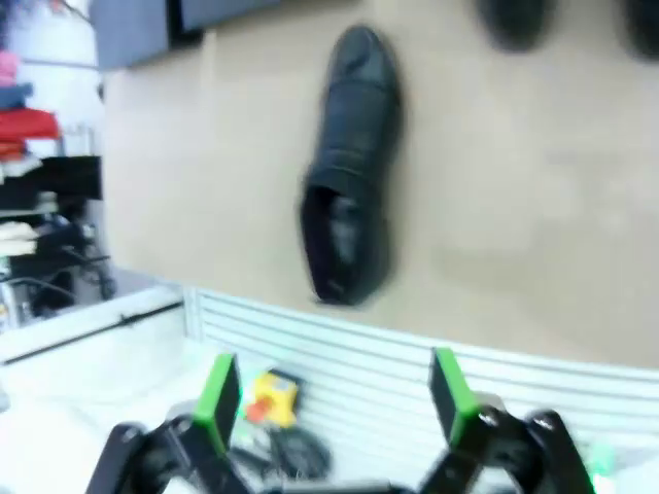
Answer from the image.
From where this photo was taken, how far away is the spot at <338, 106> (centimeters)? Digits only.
30.9
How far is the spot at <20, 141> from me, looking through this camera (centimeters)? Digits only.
113.5
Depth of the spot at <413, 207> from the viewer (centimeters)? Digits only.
35.4
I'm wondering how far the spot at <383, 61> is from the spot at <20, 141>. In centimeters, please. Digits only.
161.1
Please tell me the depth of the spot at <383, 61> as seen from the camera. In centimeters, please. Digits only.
30.4
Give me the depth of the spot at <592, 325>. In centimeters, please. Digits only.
28.6
